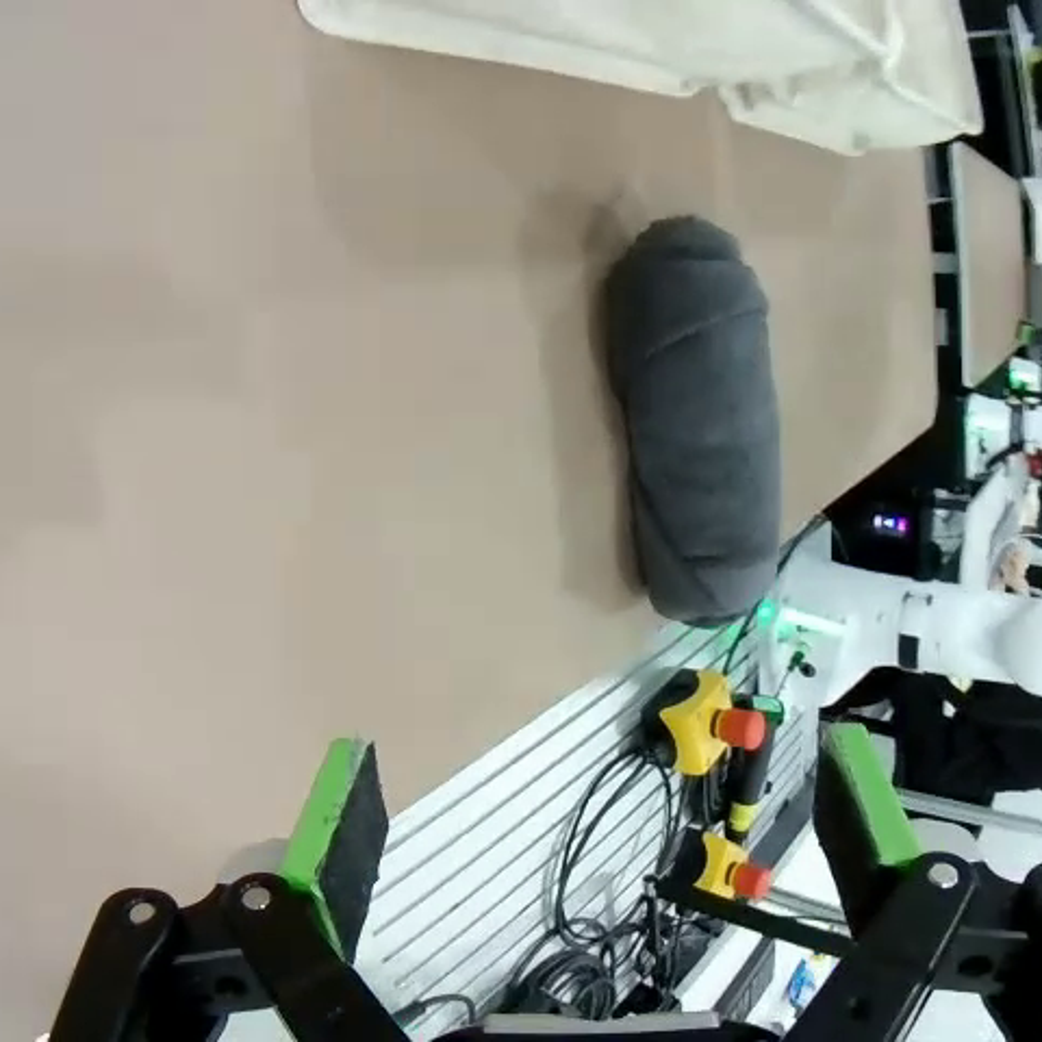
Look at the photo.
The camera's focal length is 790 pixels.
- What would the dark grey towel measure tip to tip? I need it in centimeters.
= 20.2
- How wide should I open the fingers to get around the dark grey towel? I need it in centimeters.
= 7.5
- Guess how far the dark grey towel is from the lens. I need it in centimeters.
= 35.2
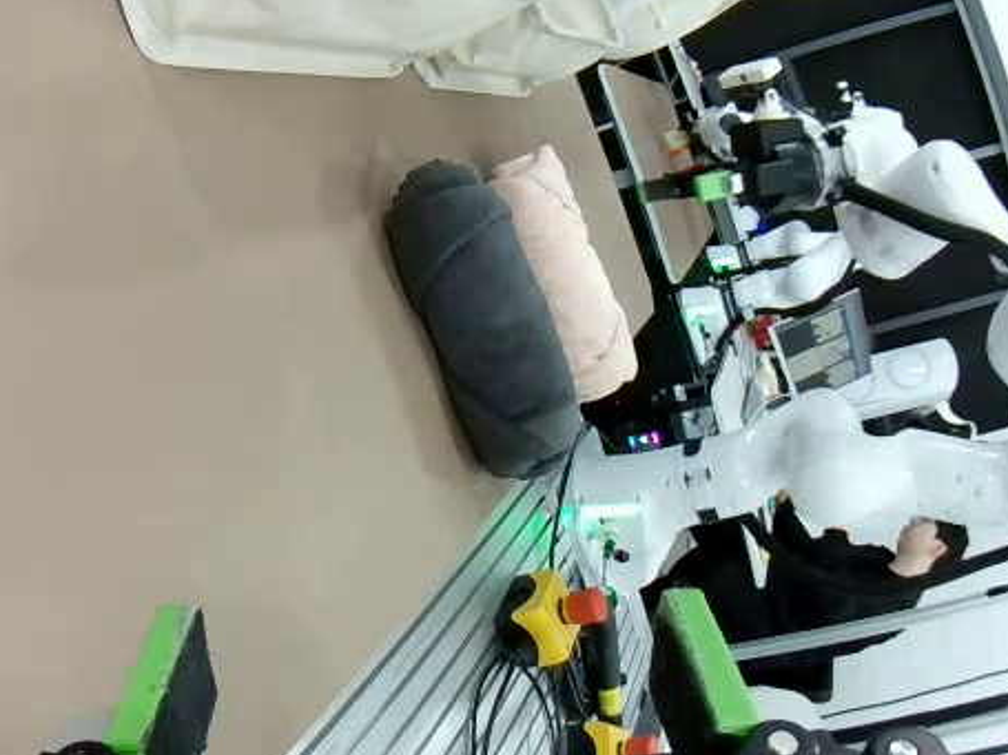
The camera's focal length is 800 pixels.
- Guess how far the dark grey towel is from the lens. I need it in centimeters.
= 48.2
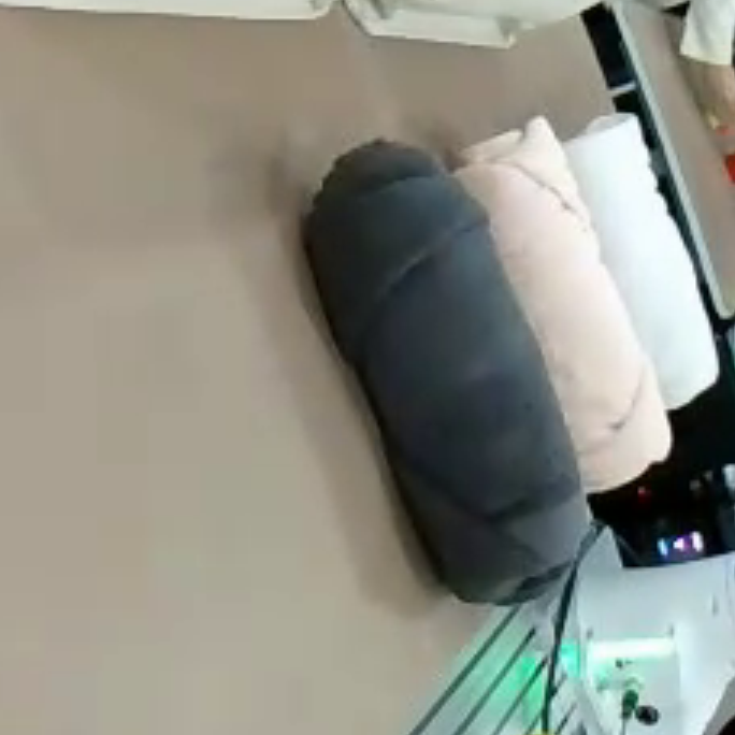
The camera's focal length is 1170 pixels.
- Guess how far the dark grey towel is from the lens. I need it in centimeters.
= 48.6
